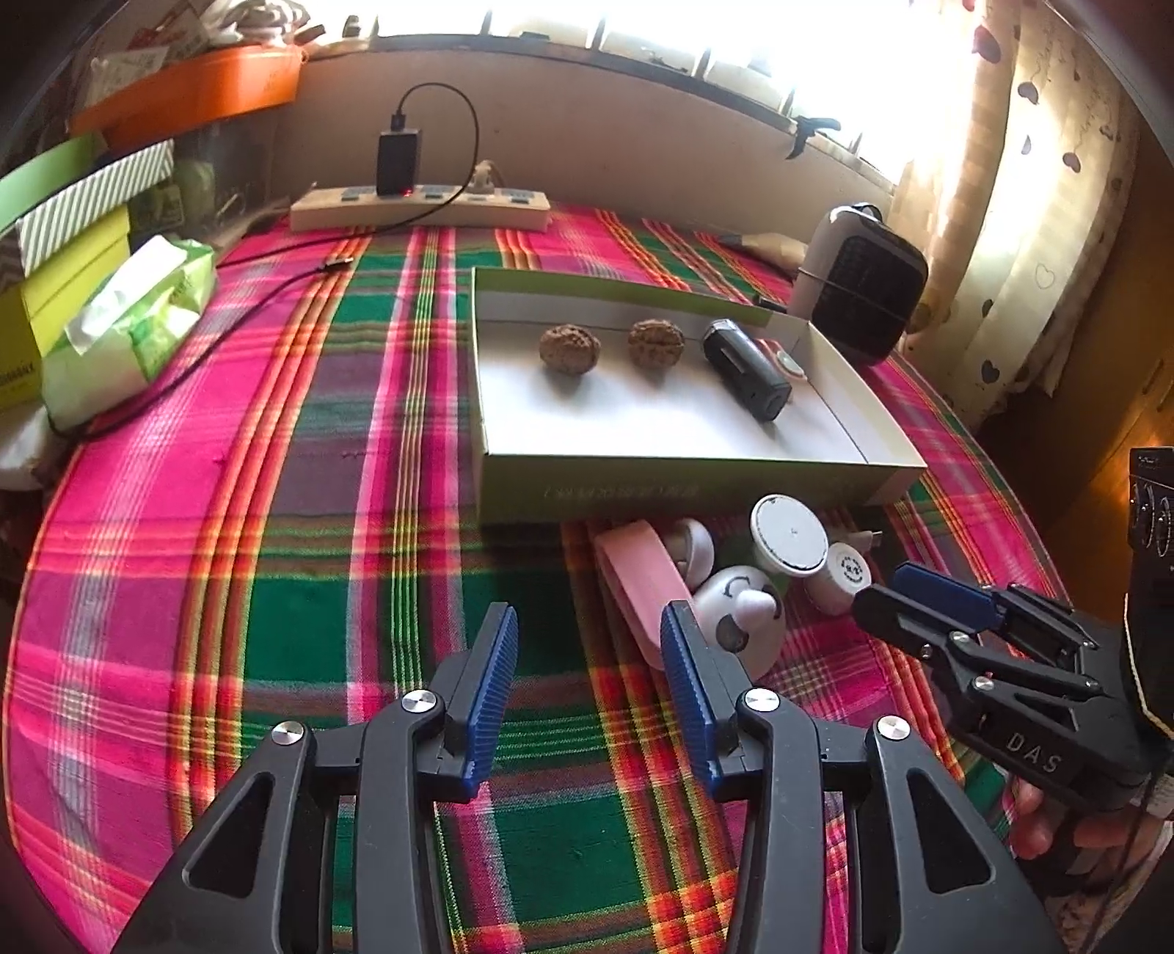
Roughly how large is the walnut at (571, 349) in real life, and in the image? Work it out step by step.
True span ≈ 3.0 cm
Edges: (539, 341), (598, 356)
Span in pixels = √((598 - 539)² + (356 - 341)²) = 61 px
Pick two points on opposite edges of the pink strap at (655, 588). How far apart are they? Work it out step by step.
True span ≈ 2.1 cm
Edges: (619, 607), (680, 576)
Span in pixels = √((680 - 619)² + (607 - 576)²) = 68 px
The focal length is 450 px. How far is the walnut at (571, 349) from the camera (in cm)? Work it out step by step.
Distance = focal length · true span / span in pixels = 450 · 3.0 / 61 = 22.1 cm
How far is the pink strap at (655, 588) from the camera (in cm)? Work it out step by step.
Distance = focal length · true span / span in pixels = 450 · 2.1 / 68 = 13.9 cm
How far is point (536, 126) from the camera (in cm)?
41.5
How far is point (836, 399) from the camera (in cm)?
27.3
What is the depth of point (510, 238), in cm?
34.9
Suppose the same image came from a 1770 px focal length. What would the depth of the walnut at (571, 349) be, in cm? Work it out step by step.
Distance = focal length · true span / span in pixels = 1770 · 3.0 / 61 = 87.0 cm
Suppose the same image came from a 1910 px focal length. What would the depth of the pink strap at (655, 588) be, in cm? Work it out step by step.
Distance = focal length · true span / span in pixels = 1910 · 2.1 / 68 = 59.0 cm
